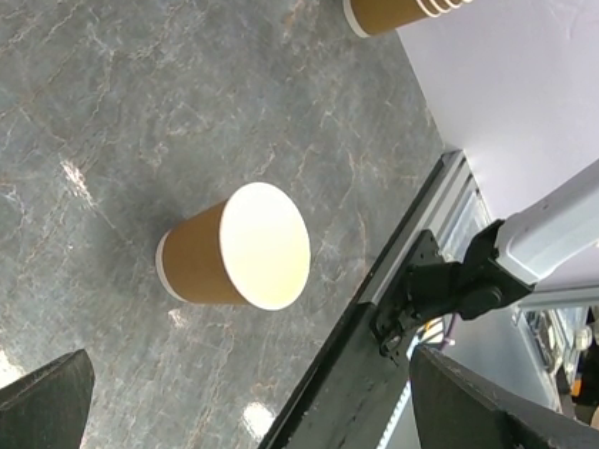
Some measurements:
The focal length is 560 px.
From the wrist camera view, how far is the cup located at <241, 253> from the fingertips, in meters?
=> 0.223
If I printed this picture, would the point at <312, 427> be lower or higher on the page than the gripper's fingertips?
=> lower
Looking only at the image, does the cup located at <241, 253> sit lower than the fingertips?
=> no
